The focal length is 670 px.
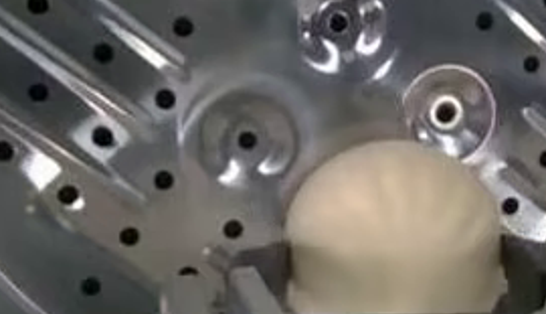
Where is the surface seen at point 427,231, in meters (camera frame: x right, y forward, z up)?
(0.053, 0.226, -0.026)

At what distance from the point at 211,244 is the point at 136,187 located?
0.107ft

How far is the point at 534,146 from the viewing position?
0.788 ft

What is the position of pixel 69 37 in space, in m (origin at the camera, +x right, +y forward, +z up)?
(-0.064, 0.227, 0.039)

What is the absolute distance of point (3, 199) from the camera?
0.235m

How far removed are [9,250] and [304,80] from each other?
111 millimetres

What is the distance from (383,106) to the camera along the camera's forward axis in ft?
0.770

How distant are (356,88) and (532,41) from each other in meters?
0.067

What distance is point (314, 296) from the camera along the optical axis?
23.5 cm

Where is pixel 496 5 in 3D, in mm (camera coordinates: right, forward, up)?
(80, 229, 54)

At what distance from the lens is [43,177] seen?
23.6 centimetres

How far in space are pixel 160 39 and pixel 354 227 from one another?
0.296 ft

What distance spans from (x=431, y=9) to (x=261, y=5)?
59 mm

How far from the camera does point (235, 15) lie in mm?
227

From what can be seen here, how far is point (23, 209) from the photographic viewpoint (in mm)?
236

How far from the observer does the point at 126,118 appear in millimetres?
233

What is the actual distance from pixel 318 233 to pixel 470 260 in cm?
5.3

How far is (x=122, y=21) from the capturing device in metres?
0.226
